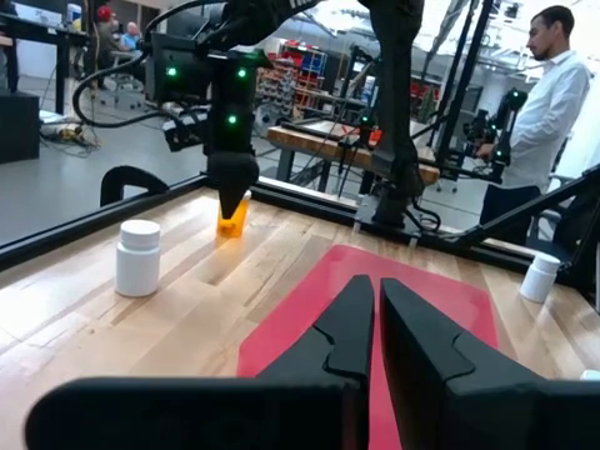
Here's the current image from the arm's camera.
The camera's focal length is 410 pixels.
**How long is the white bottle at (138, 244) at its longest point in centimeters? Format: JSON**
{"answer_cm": 7.8}

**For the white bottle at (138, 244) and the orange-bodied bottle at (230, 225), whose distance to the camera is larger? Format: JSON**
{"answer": "orange-bodied bottle"}

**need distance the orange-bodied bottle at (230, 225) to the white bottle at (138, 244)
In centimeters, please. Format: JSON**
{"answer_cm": 21.4}

